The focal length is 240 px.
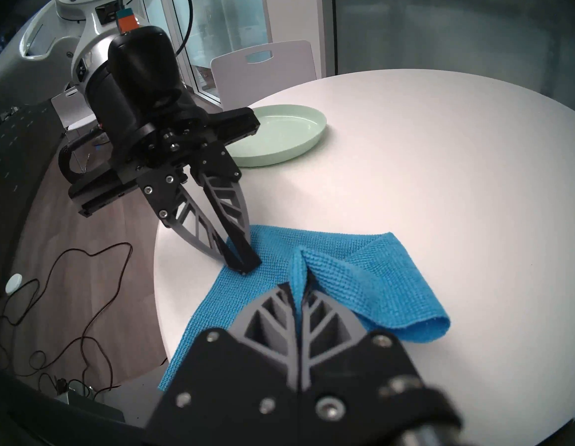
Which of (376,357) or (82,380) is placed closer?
(376,357)

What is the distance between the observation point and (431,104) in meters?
0.400

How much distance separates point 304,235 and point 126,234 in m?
1.607

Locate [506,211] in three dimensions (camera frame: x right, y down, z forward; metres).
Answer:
(0.211, -0.011, 0.200)

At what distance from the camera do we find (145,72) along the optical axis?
0.111m

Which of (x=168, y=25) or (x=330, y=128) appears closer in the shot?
(x=330, y=128)

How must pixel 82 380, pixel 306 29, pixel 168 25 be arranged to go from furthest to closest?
pixel 168 25
pixel 306 29
pixel 82 380

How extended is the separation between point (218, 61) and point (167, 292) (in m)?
0.934

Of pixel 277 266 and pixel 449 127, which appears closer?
pixel 277 266

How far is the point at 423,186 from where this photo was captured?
0.794 ft

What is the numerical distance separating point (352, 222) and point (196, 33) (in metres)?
3.684

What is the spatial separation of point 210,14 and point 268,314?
314.1cm

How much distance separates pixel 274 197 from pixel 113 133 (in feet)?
0.509

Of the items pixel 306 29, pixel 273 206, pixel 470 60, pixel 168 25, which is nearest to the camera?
pixel 273 206

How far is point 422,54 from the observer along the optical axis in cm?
78.2

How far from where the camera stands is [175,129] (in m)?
0.156

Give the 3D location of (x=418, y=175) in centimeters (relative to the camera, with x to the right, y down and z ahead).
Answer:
(14.6, -5.4, 25.7)

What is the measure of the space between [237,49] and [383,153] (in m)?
2.452

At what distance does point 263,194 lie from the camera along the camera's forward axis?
267 mm

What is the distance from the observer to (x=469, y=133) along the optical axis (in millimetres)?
312

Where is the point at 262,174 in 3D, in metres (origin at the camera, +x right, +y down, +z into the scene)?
(-0.030, -0.060, 0.296)

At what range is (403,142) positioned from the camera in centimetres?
31.2

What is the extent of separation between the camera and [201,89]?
353.5cm
